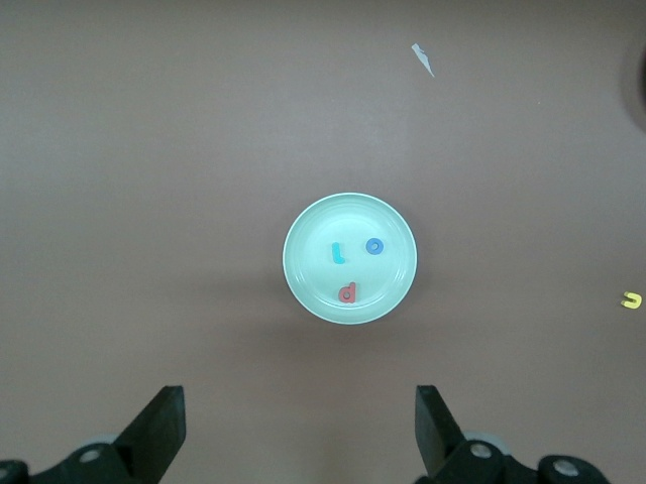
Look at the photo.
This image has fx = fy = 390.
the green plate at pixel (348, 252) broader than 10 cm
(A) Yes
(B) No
(A)
